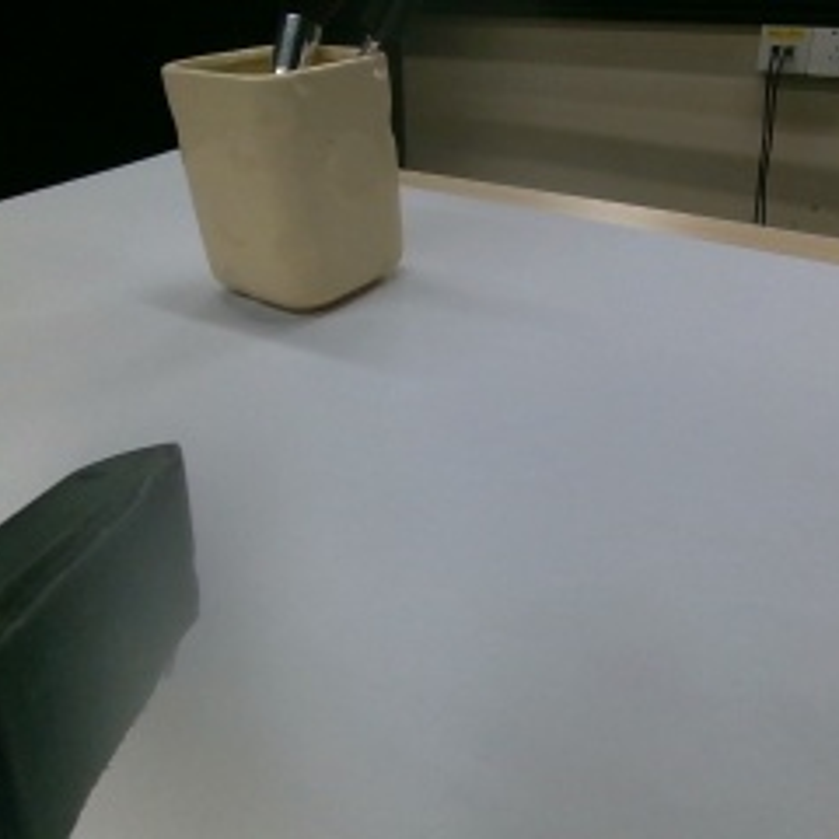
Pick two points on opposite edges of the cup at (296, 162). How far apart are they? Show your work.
Real size ≈ 9.8 cm
Edges: (189, 189), (392, 139)
Size in the image = √((392 − 189)² + (189 − 139)²) = 209 px
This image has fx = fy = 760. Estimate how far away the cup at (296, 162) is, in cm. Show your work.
Depth = focal length × real size / size in the image = 760 × 9.8 / 209 = 35.6 cm
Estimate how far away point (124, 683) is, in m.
0.075
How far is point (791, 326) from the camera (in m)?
0.339
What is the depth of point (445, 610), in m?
0.209
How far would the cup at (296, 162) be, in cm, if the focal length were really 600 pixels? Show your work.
Depth = focal length × real size / size in the image = 600 × 9.8 / 209 = 28.1 cm
